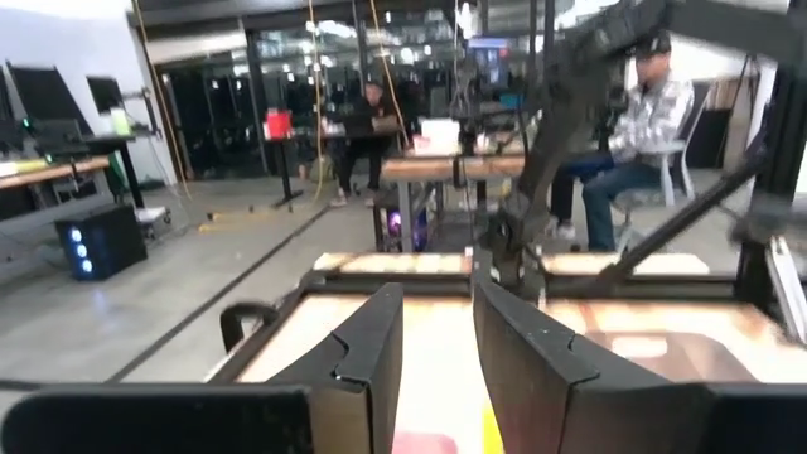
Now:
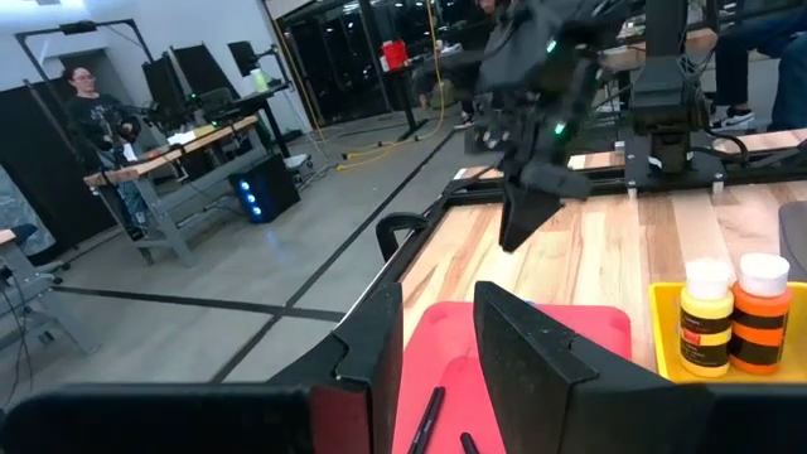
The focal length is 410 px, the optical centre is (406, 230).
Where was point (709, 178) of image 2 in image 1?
[535, 293]
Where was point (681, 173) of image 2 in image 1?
[514, 286]
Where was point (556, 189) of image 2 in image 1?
hidden
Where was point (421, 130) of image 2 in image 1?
[296, 200]
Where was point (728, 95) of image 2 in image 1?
[558, 210]
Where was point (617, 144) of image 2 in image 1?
[467, 251]
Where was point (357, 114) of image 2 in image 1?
[231, 174]
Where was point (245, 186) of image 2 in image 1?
[76, 235]
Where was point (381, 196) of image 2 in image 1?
[243, 264]
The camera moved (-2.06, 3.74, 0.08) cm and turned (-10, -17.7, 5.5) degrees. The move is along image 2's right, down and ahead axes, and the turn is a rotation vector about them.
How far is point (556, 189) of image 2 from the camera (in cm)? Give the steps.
Same point in image 1: hidden, so can't triangulate
Depth by eye: about 35.2 cm
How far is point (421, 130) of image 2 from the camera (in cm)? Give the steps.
Same point in image 1: (296, 200)
Lens distortion: small
With the camera's turn undone = (296, 200) rotated by (10, 17.7, -5.5) degrees = (418, 133)
Shift in x = 418 - 421 = -3 px, too small to triangulate
Depth by eye: about 489.9 cm
